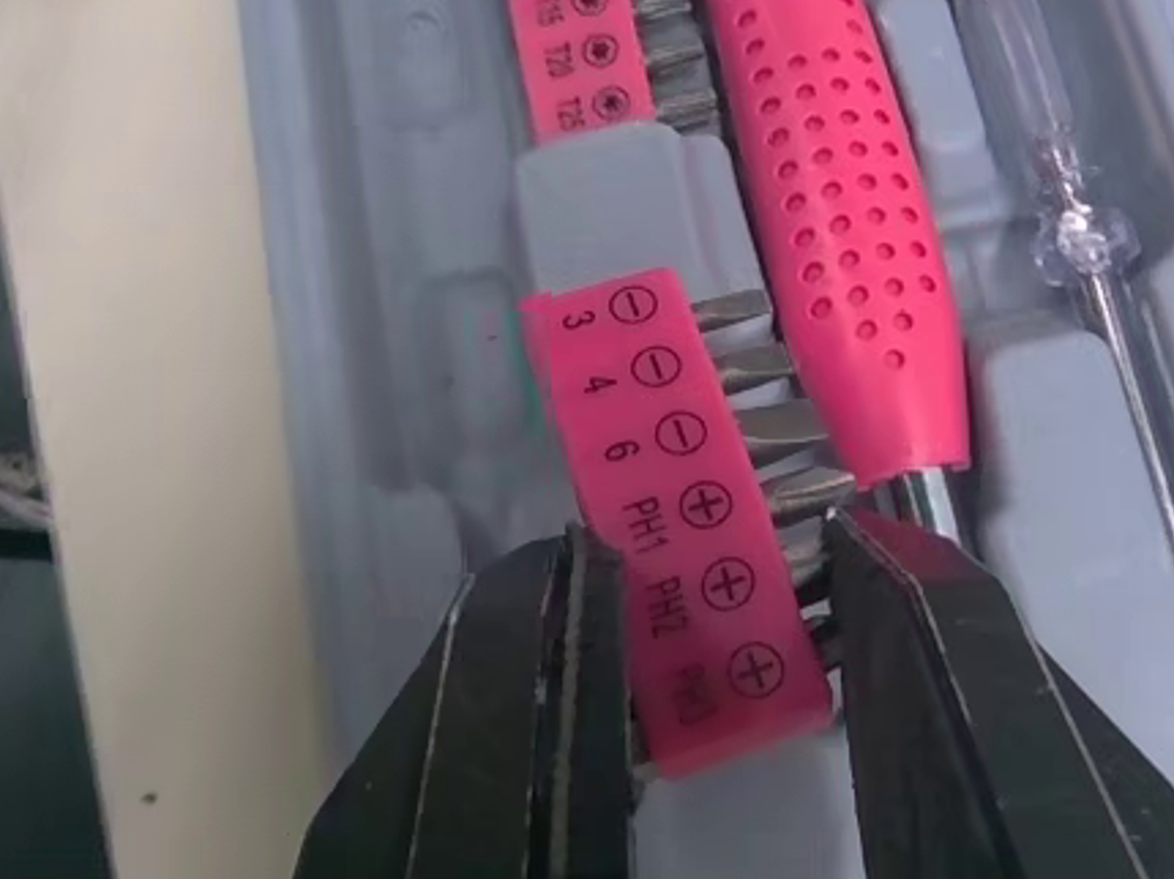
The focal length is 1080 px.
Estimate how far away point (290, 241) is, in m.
0.132
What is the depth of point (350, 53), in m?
0.152
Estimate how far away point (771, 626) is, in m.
0.098
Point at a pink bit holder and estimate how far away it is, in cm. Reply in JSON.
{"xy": [667, 525], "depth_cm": 10.2}
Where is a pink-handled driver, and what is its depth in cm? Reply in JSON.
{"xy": [820, 118], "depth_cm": 13.1}
